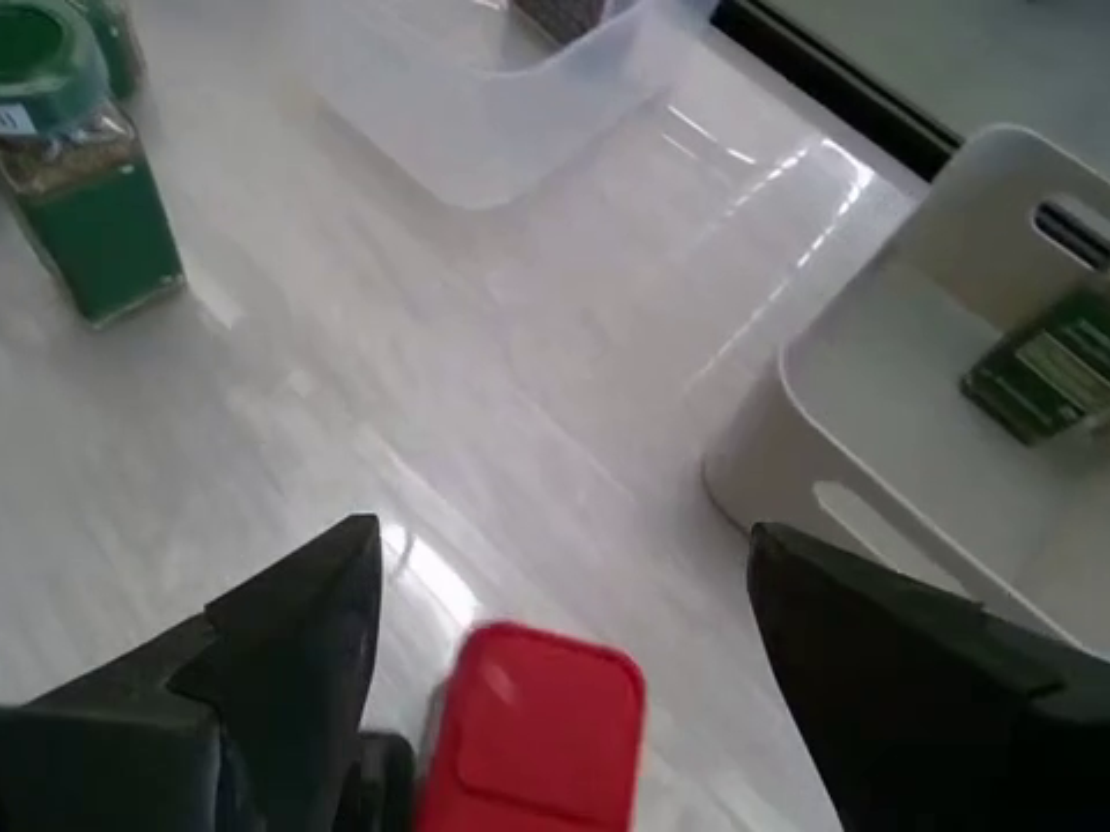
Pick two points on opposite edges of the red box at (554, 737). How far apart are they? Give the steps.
Actual span ≈ 4.8 cm
Opposite edges: (430, 722), (641, 748)
Span in pixels = √((641 − 430)² + (748 − 722)²) = 213 px
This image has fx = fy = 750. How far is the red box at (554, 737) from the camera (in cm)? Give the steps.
Depth = focal length × actual span ÷ span in pixels = 750 × 4.8 ÷ 213 = 16.9 cm
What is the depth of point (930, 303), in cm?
35.5
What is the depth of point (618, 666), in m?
0.177
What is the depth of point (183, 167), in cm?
34.8
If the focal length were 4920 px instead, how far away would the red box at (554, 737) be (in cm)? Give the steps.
Depth = focal length × actual span ÷ span in pixels = 4920 × 4.8 ÷ 213 = 110.9 cm
